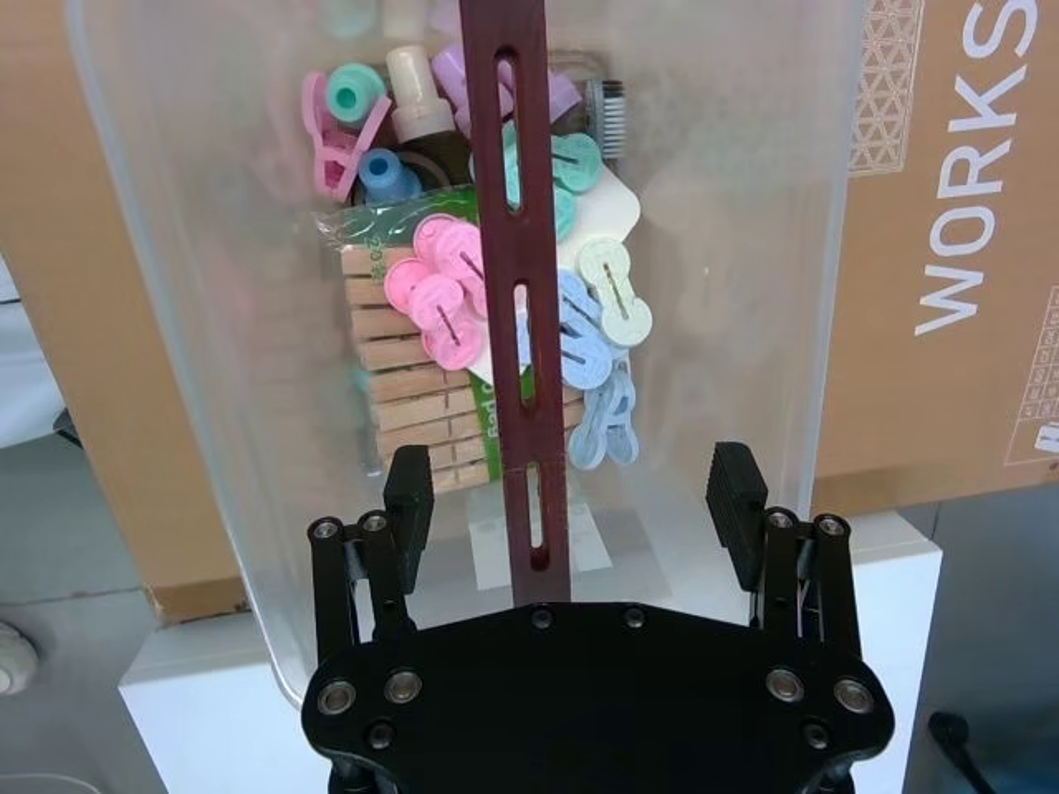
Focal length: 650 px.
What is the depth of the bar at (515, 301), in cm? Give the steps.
Real span ≈ 1.7 cm
Opposite edges: (488, 303), (556, 299)
Apparent span = sqrt((556 - 488)^2 + (303 - 299)^2) = 68 px
Distance from the camera = focal length * real span / apparent span = 650 * 1.7 / 68 = 16.2 cm
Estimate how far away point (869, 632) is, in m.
0.420
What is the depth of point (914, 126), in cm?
33.2
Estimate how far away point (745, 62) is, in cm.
30.7
